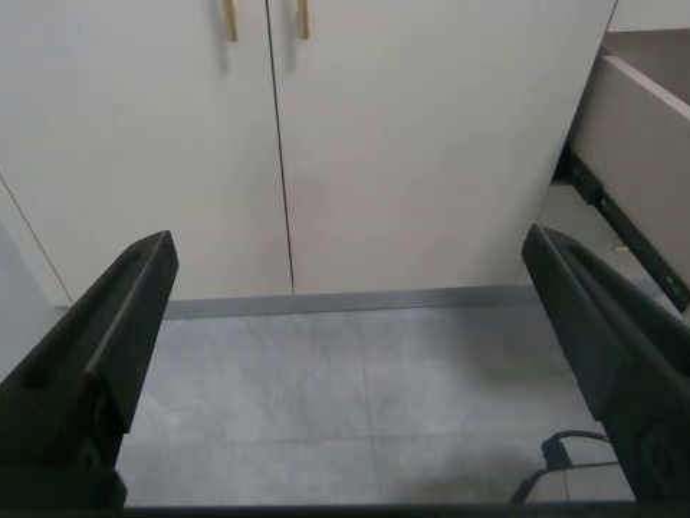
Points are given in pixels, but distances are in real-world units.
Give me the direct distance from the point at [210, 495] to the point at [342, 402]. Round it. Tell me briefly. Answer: Straight line: 0.28 metres.
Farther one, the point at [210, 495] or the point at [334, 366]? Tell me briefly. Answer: The point at [334, 366] lies farther out.
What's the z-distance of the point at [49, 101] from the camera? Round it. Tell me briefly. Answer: 0.57 metres from the camera.
